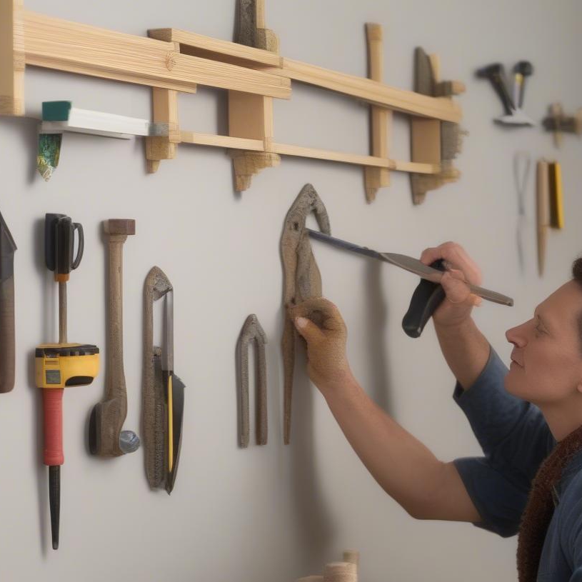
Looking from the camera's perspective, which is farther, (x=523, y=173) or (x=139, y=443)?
(x=523, y=173)

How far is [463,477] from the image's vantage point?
7.25 ft

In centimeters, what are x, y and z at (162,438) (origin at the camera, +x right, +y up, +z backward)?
(-22, -25, -175)

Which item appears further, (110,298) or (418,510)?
(418,510)

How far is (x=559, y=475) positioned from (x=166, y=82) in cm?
96

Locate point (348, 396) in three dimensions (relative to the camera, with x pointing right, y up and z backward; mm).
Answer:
(114, -212, -2068)

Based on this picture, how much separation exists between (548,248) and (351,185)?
3.48 feet

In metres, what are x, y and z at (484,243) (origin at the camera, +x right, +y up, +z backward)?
(0.52, 0.13, -2.76)

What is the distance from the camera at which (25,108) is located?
152cm

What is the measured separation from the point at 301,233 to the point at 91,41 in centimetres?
67

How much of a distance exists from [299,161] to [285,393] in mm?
467

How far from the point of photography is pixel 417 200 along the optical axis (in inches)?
97.3

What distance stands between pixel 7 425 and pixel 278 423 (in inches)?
25.8

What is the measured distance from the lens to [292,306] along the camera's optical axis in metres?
2.05

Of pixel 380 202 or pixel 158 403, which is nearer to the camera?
pixel 158 403

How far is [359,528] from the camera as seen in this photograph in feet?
7.42

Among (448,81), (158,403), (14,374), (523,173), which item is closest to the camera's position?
(14,374)

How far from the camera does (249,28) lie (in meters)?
1.93

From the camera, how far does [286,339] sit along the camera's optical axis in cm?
205

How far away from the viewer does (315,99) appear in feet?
7.02

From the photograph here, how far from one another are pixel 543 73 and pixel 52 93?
192cm

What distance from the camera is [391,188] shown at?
239 cm

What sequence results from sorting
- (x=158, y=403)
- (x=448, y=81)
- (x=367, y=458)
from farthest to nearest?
(x=448, y=81) → (x=367, y=458) → (x=158, y=403)
